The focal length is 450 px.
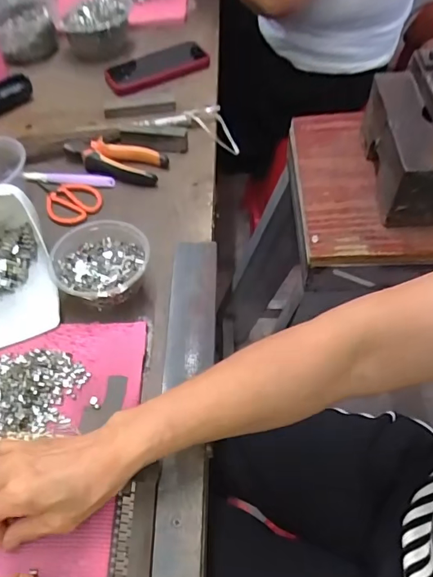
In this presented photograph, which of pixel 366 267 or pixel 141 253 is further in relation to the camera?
pixel 366 267

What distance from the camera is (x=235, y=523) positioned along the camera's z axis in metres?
0.502

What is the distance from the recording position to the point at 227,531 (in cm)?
49.5

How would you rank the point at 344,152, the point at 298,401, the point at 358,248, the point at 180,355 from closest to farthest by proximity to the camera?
the point at 298,401, the point at 180,355, the point at 358,248, the point at 344,152

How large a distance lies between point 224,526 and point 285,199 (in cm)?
54.7

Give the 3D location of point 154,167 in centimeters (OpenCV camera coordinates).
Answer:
(-8.9, -15.8, 65.1)

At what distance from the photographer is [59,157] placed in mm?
682

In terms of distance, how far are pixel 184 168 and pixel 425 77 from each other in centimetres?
31.5

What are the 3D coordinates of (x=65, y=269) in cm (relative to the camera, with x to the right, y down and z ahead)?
(-16.5, -1.9, 48.6)

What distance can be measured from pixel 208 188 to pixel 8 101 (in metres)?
0.418

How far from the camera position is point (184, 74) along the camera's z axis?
807 mm

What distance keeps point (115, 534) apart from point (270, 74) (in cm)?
113.7

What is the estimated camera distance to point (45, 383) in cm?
41.3

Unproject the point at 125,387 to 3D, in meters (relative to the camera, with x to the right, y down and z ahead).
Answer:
(-0.089, 0.097, 0.420)

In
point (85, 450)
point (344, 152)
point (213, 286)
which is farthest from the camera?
point (344, 152)

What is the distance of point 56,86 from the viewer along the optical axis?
786mm

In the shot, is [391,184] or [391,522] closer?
[391,522]

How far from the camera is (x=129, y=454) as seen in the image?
0.309m

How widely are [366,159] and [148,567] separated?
23.84 inches

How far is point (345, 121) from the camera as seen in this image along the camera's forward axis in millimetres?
774

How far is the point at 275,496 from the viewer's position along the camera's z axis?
545mm

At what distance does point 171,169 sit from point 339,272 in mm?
263
